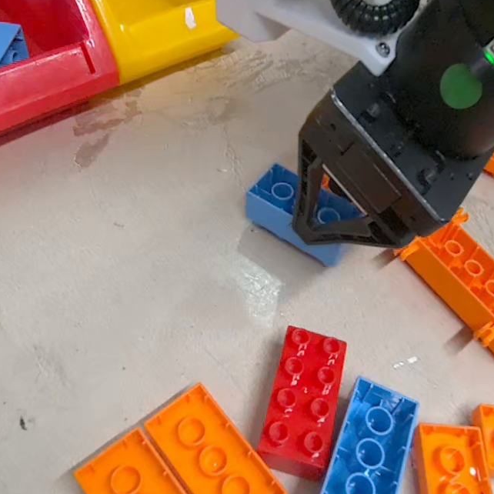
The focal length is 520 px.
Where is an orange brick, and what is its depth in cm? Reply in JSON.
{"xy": [236, 490], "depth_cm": 22.9}
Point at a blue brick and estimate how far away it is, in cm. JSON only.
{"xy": [370, 455], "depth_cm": 23.9}
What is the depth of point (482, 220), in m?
0.357
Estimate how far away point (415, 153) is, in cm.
20.3
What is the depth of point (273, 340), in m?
0.282
